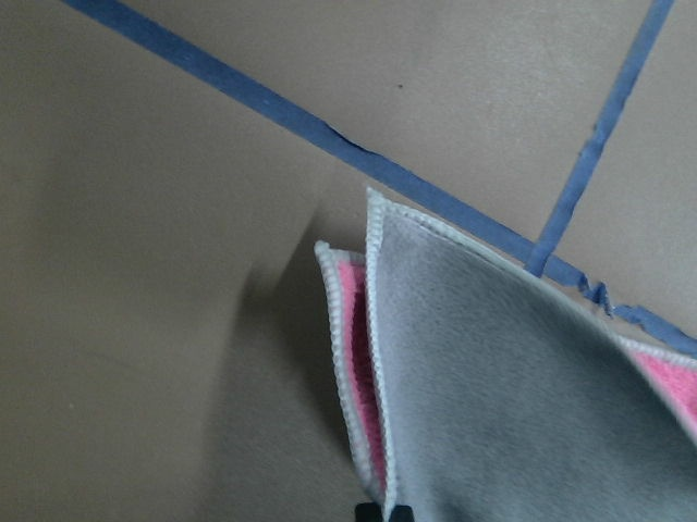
The estimated depth of the spot at pixel [296, 429] from the camera is 0.210 m.
Measured from the camera, the spot at pixel [119, 222] is 0.190 m away.
As the crow flies, the spot at pixel [26, 461] to the spot at pixel [119, 222] is 0.097 m.
The camera sees the spot at pixel [345, 81] at a depth of 0.203 m.
The real-world distance between the spot at pixel [335, 491] and the spot at pixel [296, 429] is approximately 0.033 m.
